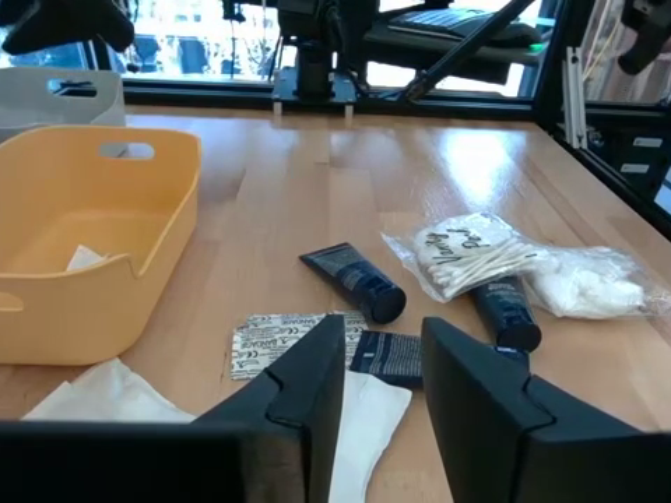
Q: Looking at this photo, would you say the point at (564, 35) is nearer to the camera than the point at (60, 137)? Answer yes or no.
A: no
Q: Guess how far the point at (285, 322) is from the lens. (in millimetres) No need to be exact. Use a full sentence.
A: The estimated depth of the point at (285, 322) from the camera is 310 mm.
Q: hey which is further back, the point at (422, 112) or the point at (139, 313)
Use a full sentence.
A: Comparing the point at (422, 112) with the point at (139, 313), the object at greater depth is the point at (422, 112).
